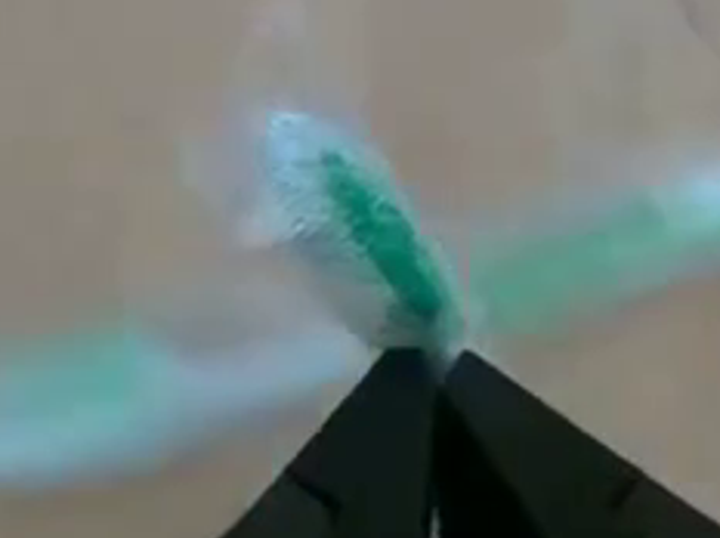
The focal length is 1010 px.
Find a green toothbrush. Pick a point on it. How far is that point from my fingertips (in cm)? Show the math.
Where the fingertips would meet: pixel (422, 383), depth ~ 11.0 cm
Green toothbrush: pixel (369, 239), depth ~ 16.3 cm
Forward = object depth - fingertip depth = 16.3 - 11.0 = 5.3 cm
Right of the fingertips ~ -0.4 cm
Down from the fingertips ~ -1.4 cm
Distance = sqrt(forward**2 + right**2 + down**2) = sqrt(5.3**2 + (-0.4)**2 + (-1.4)**2) = 5.5 cm
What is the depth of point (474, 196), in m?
0.170
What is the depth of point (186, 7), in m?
0.169
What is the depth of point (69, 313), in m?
0.153
